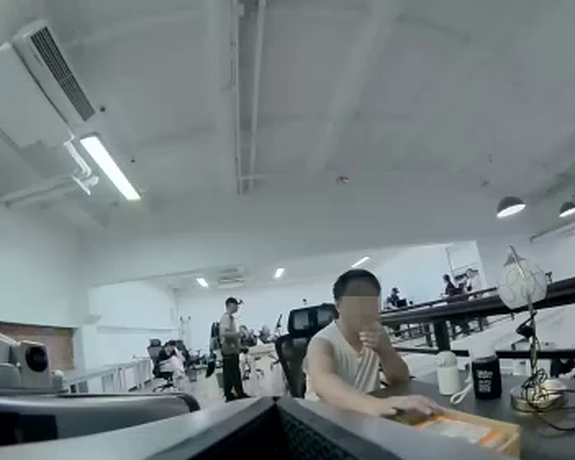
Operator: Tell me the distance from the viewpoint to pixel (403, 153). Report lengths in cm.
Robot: 390.4 centimeters
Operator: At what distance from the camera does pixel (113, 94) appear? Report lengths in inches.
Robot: 85.9 inches
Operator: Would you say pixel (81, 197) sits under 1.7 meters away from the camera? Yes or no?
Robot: No
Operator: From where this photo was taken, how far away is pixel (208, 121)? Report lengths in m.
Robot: 2.852 meters
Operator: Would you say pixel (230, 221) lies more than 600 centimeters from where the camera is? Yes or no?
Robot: No
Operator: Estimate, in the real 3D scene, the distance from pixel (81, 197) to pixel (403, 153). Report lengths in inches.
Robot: 200.4 inches
